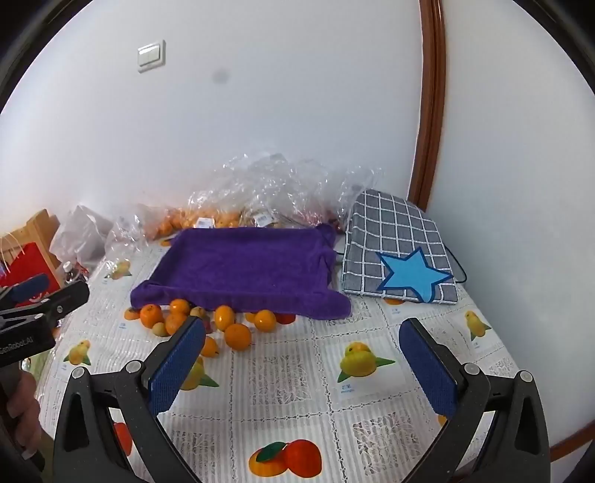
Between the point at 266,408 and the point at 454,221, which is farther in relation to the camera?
the point at 454,221

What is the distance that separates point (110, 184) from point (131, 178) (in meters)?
0.102

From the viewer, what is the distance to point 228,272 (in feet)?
1.444

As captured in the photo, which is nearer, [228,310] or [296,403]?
[296,403]

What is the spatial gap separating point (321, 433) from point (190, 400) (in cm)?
17.3

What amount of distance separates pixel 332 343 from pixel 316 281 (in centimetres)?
12.2

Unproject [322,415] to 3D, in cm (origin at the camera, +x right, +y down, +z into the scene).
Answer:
(2.5, 20.0, 22.8)

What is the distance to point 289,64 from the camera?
450 millimetres

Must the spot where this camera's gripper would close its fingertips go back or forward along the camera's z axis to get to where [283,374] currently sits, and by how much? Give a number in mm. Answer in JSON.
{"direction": "forward", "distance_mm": 148}

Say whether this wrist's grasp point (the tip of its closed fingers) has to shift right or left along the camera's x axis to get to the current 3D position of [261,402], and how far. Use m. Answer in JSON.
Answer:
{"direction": "left", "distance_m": 0.051}

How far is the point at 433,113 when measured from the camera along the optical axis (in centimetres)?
50.3

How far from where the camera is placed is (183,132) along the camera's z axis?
0.514m

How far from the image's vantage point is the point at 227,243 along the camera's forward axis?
0.515 metres

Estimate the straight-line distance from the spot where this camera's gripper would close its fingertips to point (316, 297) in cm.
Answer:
22.4

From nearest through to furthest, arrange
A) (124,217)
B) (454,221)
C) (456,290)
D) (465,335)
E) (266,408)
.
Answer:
(266,408), (465,335), (456,290), (124,217), (454,221)

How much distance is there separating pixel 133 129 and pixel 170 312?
554mm

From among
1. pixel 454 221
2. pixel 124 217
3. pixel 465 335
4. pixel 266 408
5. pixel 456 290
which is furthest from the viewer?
pixel 454 221

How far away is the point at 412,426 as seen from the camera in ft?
0.657

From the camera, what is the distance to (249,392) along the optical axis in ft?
0.825

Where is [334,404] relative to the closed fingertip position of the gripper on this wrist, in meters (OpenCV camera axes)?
(0.041, 0.155, 0.110)

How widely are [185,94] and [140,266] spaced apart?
0.466 m

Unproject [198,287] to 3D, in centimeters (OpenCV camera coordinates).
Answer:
(-19.5, 6.7, 40.0)

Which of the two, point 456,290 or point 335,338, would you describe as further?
point 456,290

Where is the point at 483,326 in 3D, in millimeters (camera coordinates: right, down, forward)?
(351, 143, 320)

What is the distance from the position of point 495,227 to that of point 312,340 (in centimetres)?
47.9

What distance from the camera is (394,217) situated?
20.88 inches

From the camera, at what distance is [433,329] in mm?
331
